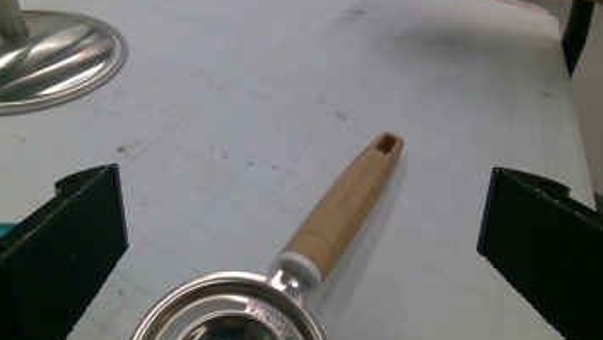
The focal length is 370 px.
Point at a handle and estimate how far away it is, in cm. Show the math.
Pixel: (321, 240)
Opposite edges: (327, 192), (365, 219)
Size in the image = sqrt((365 - 327)**2 + (219 - 192)**2) = 47 px
Actual size ~ 2.2 cm
Depth = focal length * actual size / size in the image = 370 * 2.2 / 47 = 17.3 cm
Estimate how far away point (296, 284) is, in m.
0.153
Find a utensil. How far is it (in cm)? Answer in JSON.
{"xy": [236, 316], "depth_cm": 14.5}
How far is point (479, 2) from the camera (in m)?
0.483
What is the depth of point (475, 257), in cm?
18.8
